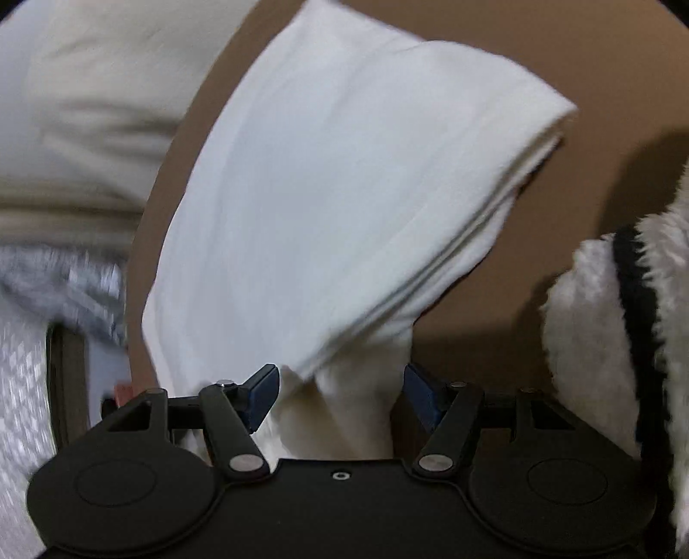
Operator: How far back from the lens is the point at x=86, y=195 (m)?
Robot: I'd estimate 0.970 metres.
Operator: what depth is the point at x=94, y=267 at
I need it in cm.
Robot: About 101.5 centimetres.
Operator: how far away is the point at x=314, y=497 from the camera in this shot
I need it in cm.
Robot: Roughly 4.8 centimetres.
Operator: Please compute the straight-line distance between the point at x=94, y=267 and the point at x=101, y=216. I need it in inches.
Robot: Best guess: 8.9 inches.
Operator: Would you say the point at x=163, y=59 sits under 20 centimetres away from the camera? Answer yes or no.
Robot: no
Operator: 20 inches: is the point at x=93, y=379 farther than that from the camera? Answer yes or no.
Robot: yes
